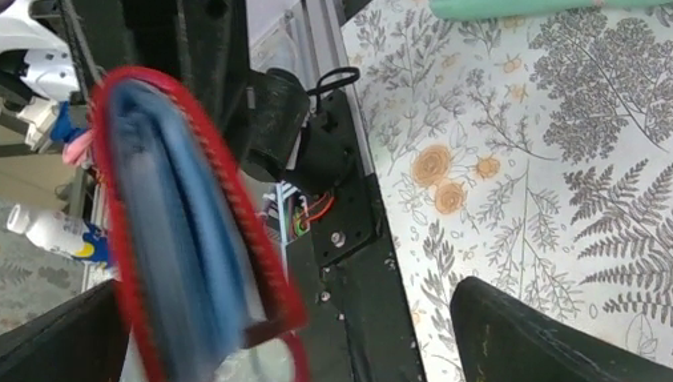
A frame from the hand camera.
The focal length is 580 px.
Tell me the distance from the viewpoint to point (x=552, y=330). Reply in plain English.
The camera sees point (x=552, y=330) at a depth of 10 cm.
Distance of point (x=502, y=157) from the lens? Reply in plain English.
The camera is separated from point (x=502, y=157) by 47 cm.
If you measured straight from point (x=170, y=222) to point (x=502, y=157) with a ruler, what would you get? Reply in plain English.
The distance separating point (x=170, y=222) and point (x=502, y=157) is roughly 39 cm.
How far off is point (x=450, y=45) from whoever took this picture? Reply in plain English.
Seen from the camera, point (x=450, y=45) lies at a depth of 56 cm.
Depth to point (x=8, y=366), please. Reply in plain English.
Point (x=8, y=366) is at a depth of 8 cm.
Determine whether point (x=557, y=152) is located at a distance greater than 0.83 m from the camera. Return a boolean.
False
